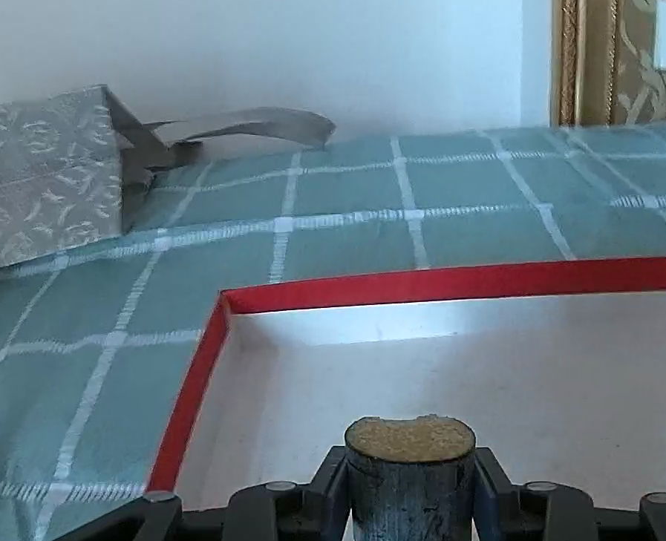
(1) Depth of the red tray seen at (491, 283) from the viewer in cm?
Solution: The depth is 25.4 cm.
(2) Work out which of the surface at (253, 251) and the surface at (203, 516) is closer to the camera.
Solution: It's the surface at (203, 516).
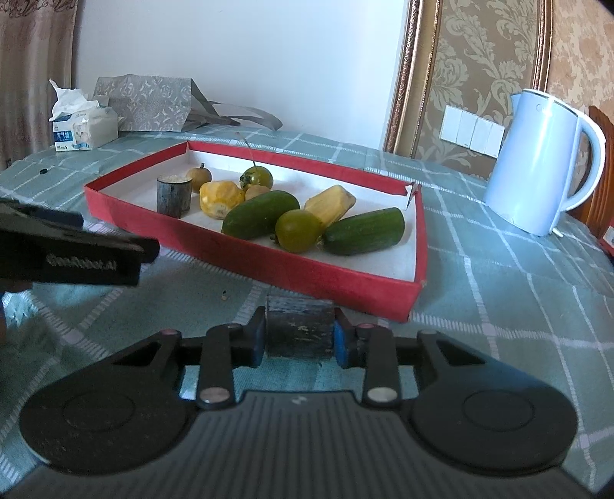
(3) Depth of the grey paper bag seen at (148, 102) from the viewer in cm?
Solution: The depth is 49.4 cm.
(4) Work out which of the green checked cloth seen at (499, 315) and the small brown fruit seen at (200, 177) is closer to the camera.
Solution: It's the green checked cloth.
